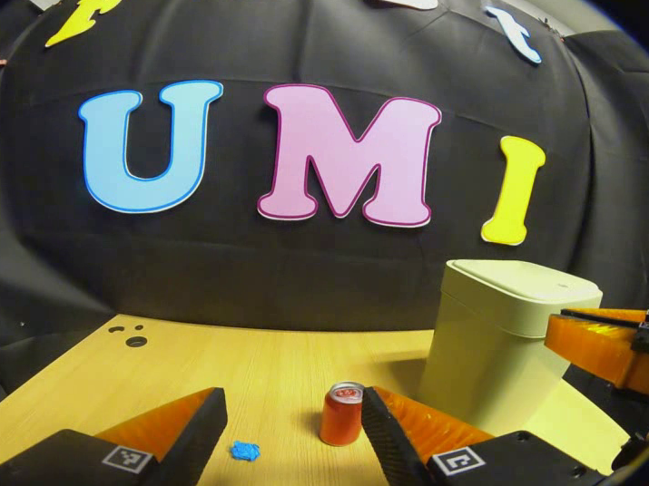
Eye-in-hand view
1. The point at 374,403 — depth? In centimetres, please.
12.7 cm
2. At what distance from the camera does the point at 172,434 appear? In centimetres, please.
8.0 cm
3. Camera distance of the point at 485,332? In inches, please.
11.4 in
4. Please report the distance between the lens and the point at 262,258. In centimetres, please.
60.3 cm
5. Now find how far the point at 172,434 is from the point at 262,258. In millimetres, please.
530 mm
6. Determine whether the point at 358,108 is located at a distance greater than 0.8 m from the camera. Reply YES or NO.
NO
